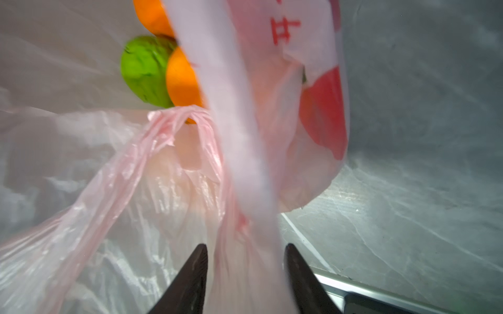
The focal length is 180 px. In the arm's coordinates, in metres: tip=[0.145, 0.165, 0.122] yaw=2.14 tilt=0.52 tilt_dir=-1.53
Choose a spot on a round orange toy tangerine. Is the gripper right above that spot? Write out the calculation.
Round orange toy tangerine: pixel (151, 12)
Spot straight below the gripper: (289, 180)
Gap right in the picture ≈ -0.113 m
Gap up in the picture ≈ 0.148 m
Picture right, in the arm's axes = (cos(yaw), sin(yaw)) = (cos(2.14), sin(2.14)) = (-0.539, 0.842)
Picture up, in the arm's axes = (-sin(yaw), cos(yaw)) = (-0.842, -0.539)
Move = gap right × picture right + gap up × picture up = -0.113 × (-0.539, 0.842) + 0.148 × (-0.842, -0.539) = (-0.064, -0.175) m
Target = tip + move = (0.145, 0.165) + (-0.064, -0.175) = (0.081, -0.010) m
Distance to move = √((-0.064)² + (-0.175)²) = 0.186 m
Lined up (within 0.02 m)? 0.186 ≥ 0.02, so no
